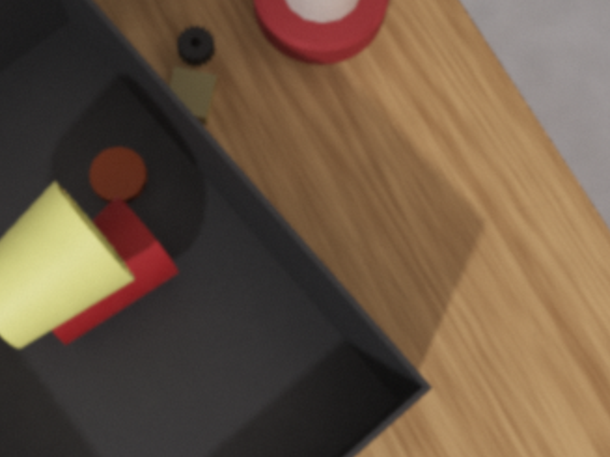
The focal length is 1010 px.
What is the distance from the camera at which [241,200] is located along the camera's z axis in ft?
2.322

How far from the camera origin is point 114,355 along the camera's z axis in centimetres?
73.8

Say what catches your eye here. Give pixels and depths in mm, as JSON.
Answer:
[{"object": "cup", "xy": [45, 271], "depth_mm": 609}, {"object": "gear", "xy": [196, 45], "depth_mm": 801}]

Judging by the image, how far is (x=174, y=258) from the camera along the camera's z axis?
0.757 m

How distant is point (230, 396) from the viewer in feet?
2.412

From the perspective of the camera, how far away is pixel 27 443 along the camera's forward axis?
2.362 ft

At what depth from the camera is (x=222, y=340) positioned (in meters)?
0.744

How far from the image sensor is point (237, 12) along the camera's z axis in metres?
0.810
